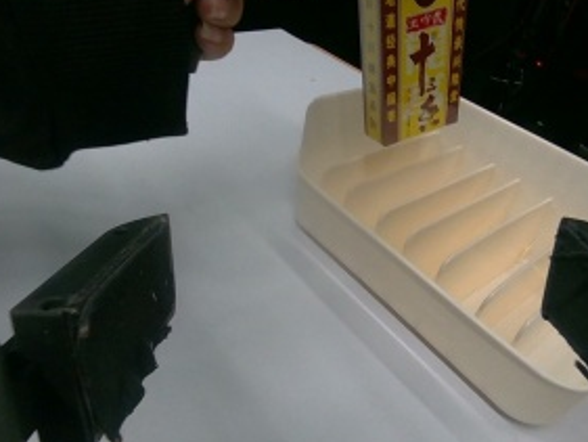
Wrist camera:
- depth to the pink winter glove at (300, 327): Not in view
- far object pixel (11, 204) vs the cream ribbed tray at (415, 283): Pixel (11, 204)
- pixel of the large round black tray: Not found
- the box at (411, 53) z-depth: 25.7 cm
